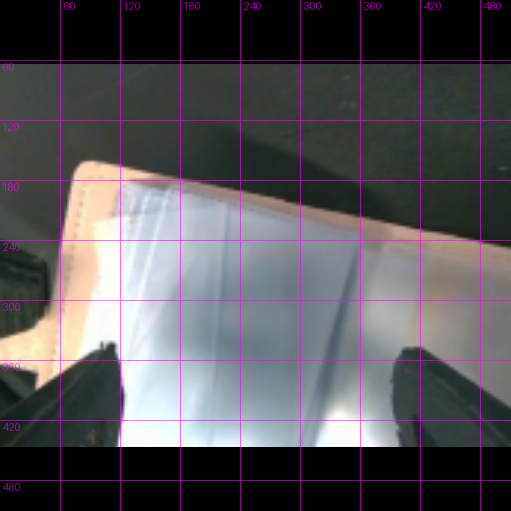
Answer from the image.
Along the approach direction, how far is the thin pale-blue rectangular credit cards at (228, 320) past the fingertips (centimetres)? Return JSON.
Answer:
{"estimate_cm": 2.7}
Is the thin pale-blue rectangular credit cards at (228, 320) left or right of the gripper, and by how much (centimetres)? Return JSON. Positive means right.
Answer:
{"right_cm": -0.8}
